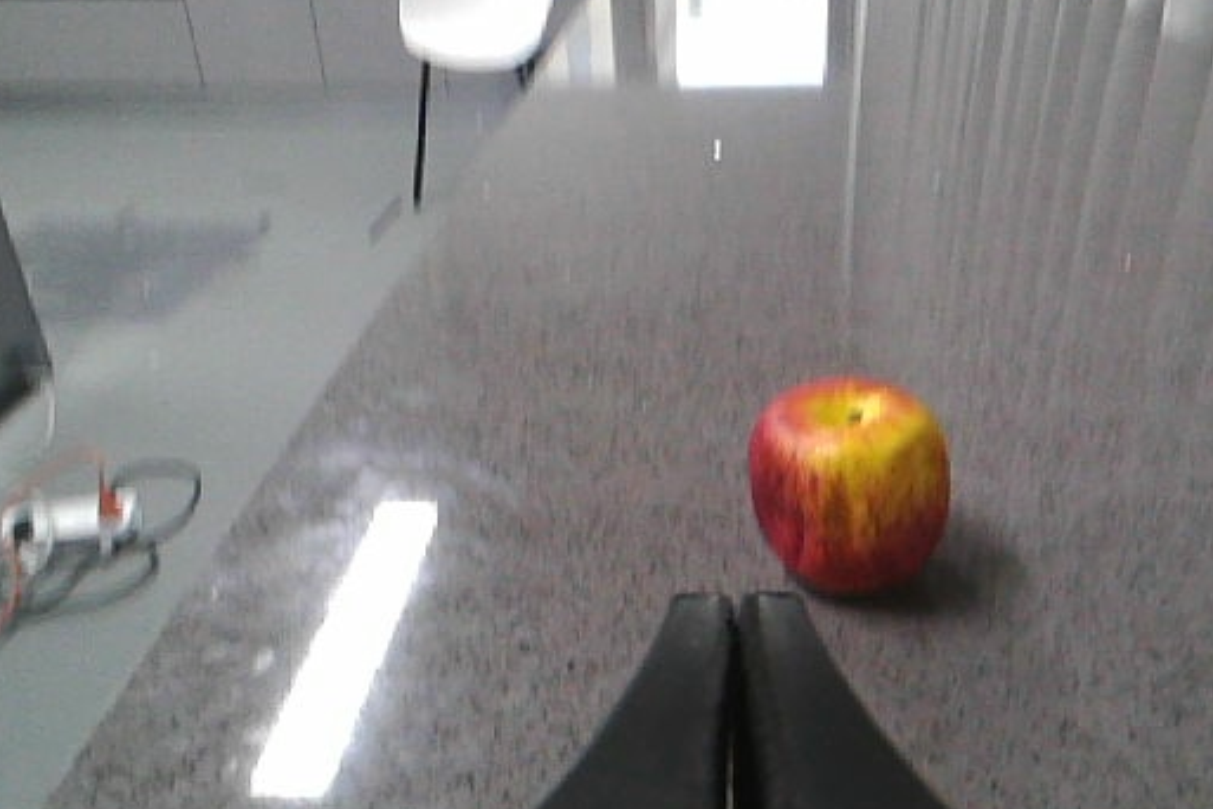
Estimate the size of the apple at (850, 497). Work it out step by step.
True size ≈ 7.9 cm
Opposite edges: (850, 377), (850, 592)
Size in the image = 592 − 377 = 215 px
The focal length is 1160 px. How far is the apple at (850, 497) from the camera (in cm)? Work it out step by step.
Distance = focal length × true size / size in the image = 1160 × 7.9 / 215 = 42.6 cm
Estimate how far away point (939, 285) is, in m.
0.675
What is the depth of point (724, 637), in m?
0.110
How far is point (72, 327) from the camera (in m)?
2.566
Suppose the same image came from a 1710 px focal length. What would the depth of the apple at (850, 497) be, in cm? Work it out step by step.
Distance = focal length × true size / size in the image = 1710 × 7.9 / 215 = 62.8 cm
